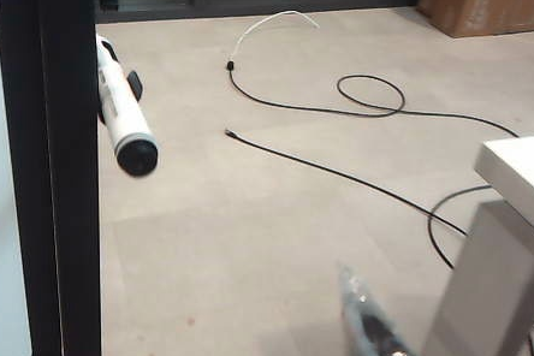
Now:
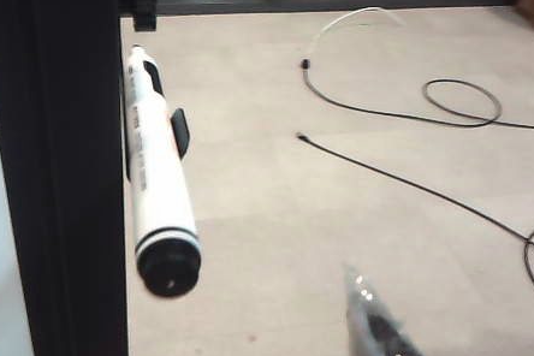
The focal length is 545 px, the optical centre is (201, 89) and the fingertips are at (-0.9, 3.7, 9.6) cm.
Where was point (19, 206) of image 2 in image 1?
[18, 140]
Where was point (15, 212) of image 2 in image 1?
[14, 146]
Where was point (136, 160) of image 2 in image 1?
[107, 102]
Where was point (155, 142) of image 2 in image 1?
[119, 90]
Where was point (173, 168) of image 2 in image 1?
[134, 105]
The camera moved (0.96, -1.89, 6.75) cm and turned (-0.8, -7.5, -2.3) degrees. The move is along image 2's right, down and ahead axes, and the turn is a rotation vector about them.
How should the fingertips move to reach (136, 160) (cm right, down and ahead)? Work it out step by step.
In image 1: (107, 102)
Lens distortion: small
Corrected for the turn = (107, 102) rotated by (0.8, 7.5, 2.3) degrees = (179, 92)
Shift in y = 92 - 160 = -68 px
Pixels from centre = 92 - 89 = 3 px
Depth = (focal length * move down - pixels from centre * move ahead) / shift = (545 * (-1.89) - 3 * 6.75) / (-68) = (-1030.05 - 20.25) / (-68) = -1050.3 / (-68) = 15.4 cm
Right of the camera = (x - centre x) * depth / focal length = (136 - 201) * 15.4 / 545 = -1.8 cm
Down from the camera = (y - centre y) * depth / focal length = (160 - 89) * 15.4 / 545 = 2.0 cm
From the fingertips = (right, down, depth) - fingertips = (-1.8, 2.0, 15.4) - (-0.9, 3.7, 9.6) = (-0.9, -1.7, 5.8) cm
If I closed now, would that point be between the fingertips? no
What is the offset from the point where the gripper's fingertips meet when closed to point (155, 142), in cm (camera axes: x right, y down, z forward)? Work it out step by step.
In image 1: (119, 90)
Lens distortion: small
Corrected for the turn = (119, 90) rotated by (0.8, 7.5, 2.3) degrees = (191, 81)
Shift in y = 81 - 142 = -61 px
Pixels from centre = 81 - 89 = -8 px
Depth = (focal length * move down - pixels from centre * move ahead) / shift = (545 * (-1.89) - (-8) * 6.75) / (-61) = (-1030.05 - (-54)) / (-61) = -976.05 / (-61) = 16.0 cm
Right of the camera = (x - centre x) * depth / focal length = (155 - 201) * 16.0 / 545 = -1.4 cm
Down from the camera = (y - centre y) * depth / focal length = (142 - 89) * 16.0 / 545 = 1.6 cm
From the fingertips = (right, down, depth) - fingertips = (-1.4, 1.6, 16.0) - (-0.9, 3.7, 9.6) = (-0.5, -2.1, 6.4) cm
If I closed now, would that point be between the fingertips? no
